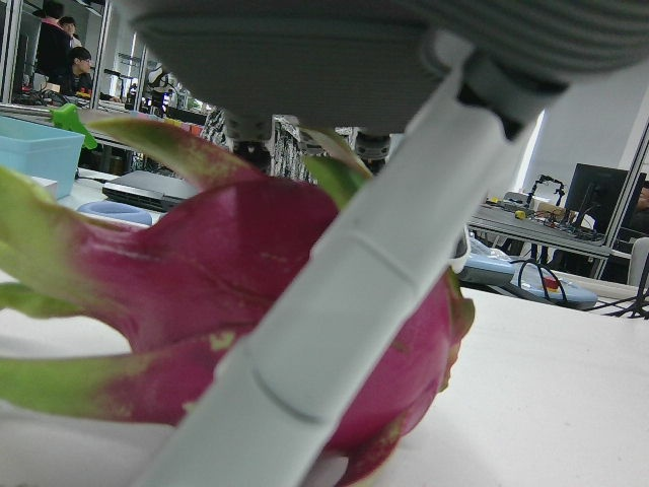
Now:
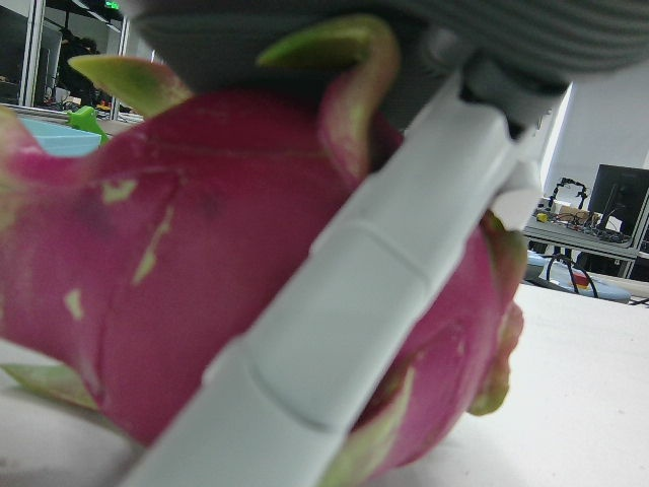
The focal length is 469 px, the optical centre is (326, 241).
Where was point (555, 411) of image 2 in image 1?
[508, 424]
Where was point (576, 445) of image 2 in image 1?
[523, 457]
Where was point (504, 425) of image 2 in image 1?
[461, 439]
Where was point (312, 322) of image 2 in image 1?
moved
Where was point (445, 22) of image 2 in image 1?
on the gripper
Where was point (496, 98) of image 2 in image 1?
on the gripper
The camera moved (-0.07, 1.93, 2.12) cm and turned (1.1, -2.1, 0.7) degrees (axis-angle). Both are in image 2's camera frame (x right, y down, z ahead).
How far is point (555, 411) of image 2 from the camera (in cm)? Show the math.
Same point in image 1: (508, 424)
Lens distortion: small
With the camera's turn undone = (508, 424) rotated by (-1.1, 2.1, -0.7) degrees = (532, 435)
Shift in y = 435 - 411 = 24 px
Pixels from centre = 435 - 241 = 194 px
Depth = (focal length * move down - pixels from centre * move ahead) / shift = (469 * 1.93 - 194 * 2.12) / 24 = (905.17 - 411.28) / 24 = 493.89 / 24 = 20.6 cm
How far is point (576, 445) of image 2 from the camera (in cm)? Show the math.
Same point in image 1: (523, 457)
Lens distortion: small
With the camera's turn undone = (523, 457) rotated by (-1.1, 2.1, -0.7) degrees = (548, 469)
Shift in x = 548 - 576 = -28 px
Pixels from centre = 548 - 326 = 222 px
Depth = (focal length * move right - pixels from centre * move ahead) / shift = (469 * (-0.07) - 222 * 2.12) / (-28) = (-32.83 - 470.64) / (-28) = -503.47 / (-28) = 18.0 cm
